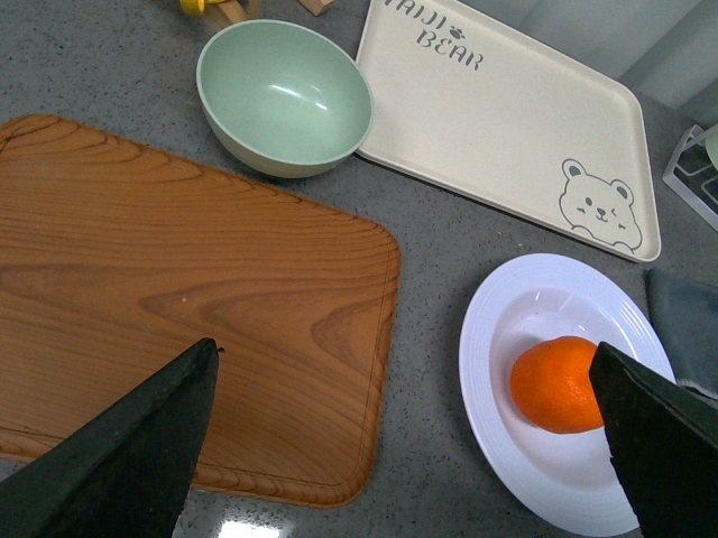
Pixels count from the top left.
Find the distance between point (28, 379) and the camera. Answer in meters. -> 0.251
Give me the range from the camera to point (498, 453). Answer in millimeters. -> 311
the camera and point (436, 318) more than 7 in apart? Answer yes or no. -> yes
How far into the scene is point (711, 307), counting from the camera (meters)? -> 0.497
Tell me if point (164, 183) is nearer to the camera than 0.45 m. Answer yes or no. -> yes
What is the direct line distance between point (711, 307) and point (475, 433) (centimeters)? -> 37.5
